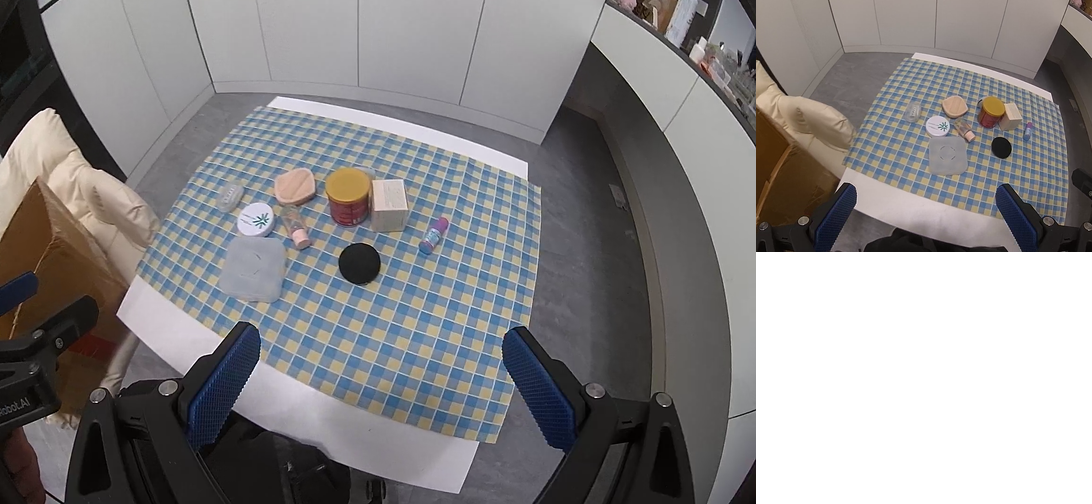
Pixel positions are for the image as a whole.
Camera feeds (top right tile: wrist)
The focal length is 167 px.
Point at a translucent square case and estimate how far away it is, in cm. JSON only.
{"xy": [947, 155], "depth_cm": 33.5}
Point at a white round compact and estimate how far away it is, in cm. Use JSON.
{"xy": [937, 126], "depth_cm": 38.6}
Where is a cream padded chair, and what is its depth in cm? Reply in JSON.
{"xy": [799, 117], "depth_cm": 37.1}
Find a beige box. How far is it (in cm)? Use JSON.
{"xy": [1012, 117], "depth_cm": 36.0}
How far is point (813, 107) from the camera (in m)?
0.346
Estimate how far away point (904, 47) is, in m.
1.252
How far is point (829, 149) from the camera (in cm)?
42.1
